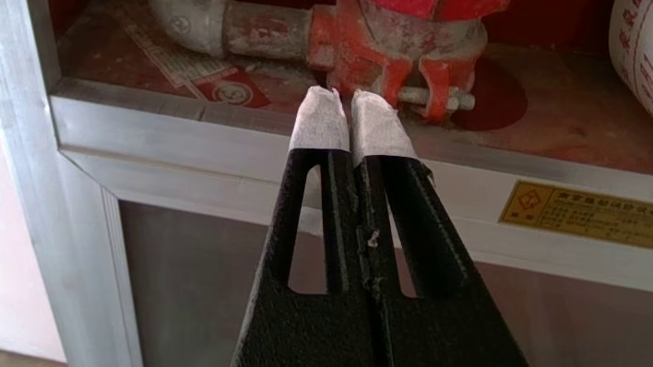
What is the Euclidean distance between the small gold rectangular plate at pixel column 591, row 214 and point column 560, row 283 in mm? Leave out the unit.
Answer: 63
What is the Euclidean distance between point column 108, row 142 and point column 168, row 23 in mm? Leave out the unit.
Answer: 84
What is the Euclidean distance between point column 536, row 26 and point column 522, row 140 in mm? Leave out the unit.
Answer: 131
What is the Euclidean distance between point column 117, row 52 and point column 378, row 5 in mm? Leave out the unit.
Answer: 173
Depth-wise, the small gold rectangular plate at pixel column 591, row 214 or point column 536, row 26: which comes first?
Answer: small gold rectangular plate at pixel column 591, row 214
What's the distance from my viewpoint to point column 108, row 142 in mm? Leave out the unit.
Answer: 352
